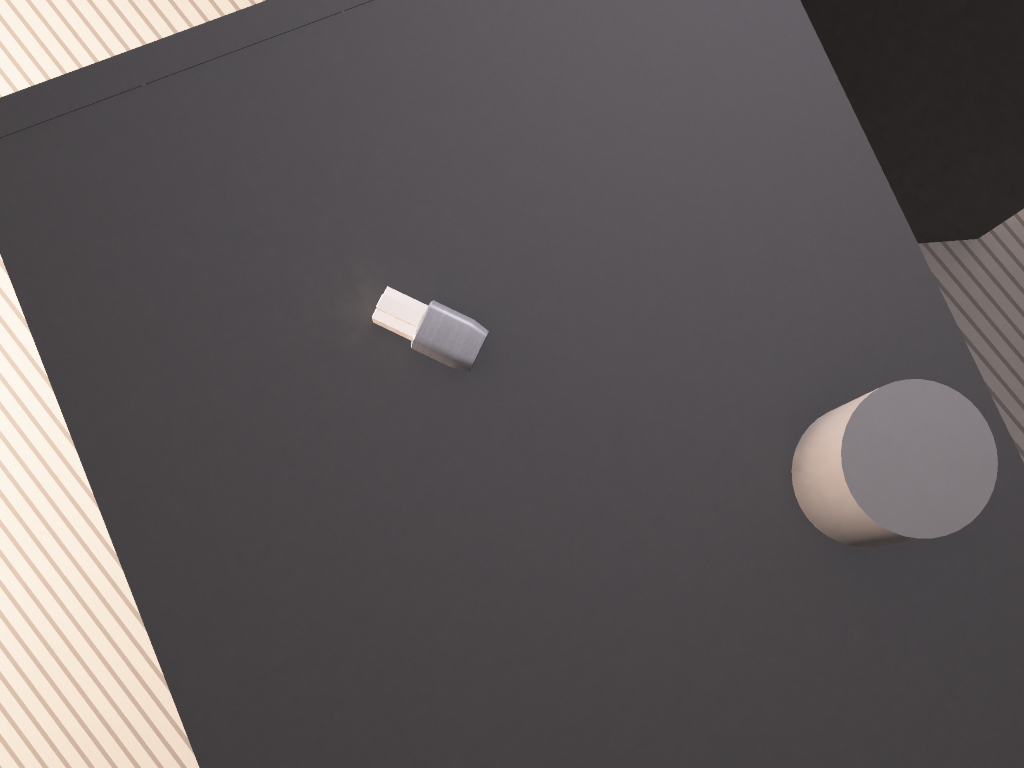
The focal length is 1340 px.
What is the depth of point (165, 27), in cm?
109.3
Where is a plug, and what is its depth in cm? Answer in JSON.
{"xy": [432, 329], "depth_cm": 43.1}
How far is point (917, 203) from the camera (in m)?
0.980
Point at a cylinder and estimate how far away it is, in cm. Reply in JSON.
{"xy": [896, 465], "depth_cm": 39.3}
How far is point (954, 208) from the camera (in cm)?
100.5
